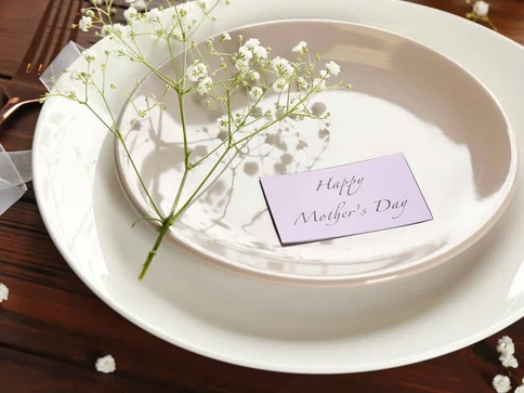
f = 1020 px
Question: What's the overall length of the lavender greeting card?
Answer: Approximately 2.7 in.

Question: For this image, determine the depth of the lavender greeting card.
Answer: The depth is 18.0 in.

